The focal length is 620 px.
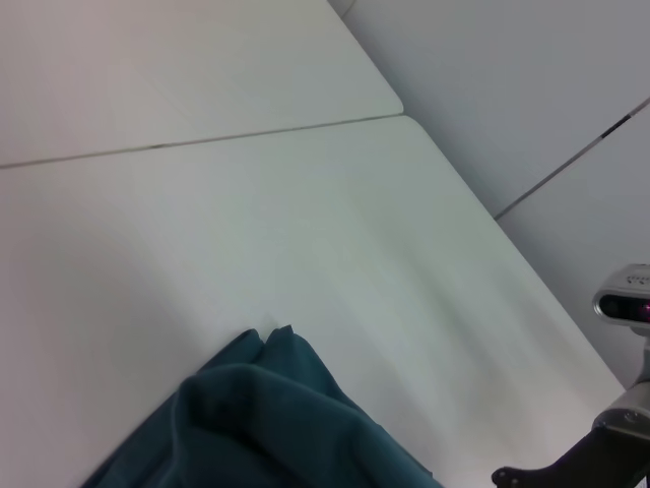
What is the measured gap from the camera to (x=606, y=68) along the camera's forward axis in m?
0.74

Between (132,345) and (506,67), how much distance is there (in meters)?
0.62

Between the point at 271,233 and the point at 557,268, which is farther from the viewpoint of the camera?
the point at 557,268

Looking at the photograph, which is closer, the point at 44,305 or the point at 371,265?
the point at 44,305

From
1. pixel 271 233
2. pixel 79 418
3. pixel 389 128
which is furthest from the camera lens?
pixel 389 128

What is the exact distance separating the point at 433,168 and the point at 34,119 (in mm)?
519

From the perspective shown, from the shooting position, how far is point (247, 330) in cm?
47.4

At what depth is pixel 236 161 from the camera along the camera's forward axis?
23.04 inches

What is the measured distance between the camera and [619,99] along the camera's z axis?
0.74m

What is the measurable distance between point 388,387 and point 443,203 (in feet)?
1.07

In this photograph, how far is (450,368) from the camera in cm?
60.8

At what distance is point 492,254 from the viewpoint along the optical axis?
0.80 metres

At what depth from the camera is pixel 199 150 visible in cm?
56.1

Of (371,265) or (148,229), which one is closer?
(148,229)

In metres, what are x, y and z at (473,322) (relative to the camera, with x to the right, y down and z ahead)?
(0.170, 0.082, 0.680)

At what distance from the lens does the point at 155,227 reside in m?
0.48

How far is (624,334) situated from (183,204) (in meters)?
0.62

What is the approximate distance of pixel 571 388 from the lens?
728 millimetres

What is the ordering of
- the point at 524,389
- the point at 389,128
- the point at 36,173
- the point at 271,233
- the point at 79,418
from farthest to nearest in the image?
the point at 389,128
the point at 524,389
the point at 271,233
the point at 36,173
the point at 79,418

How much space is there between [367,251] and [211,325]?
0.22 metres

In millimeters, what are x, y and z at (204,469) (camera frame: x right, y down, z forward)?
(-68, 133, 375)

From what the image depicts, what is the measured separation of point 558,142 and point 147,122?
52.6 centimetres

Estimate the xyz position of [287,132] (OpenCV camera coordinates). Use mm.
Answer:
(-33, -124, 666)
